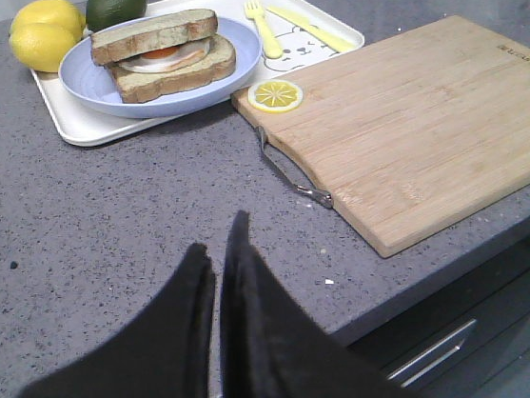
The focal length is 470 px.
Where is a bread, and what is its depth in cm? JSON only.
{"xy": [155, 31], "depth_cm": 47.3}
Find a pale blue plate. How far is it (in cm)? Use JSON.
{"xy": [102, 83], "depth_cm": 53.0}
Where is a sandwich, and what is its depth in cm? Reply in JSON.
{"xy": [170, 61], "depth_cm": 49.6}
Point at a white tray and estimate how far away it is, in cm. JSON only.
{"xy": [84, 127], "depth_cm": 48.2}
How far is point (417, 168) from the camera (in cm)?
39.3
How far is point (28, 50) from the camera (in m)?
0.52
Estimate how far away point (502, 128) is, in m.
0.43
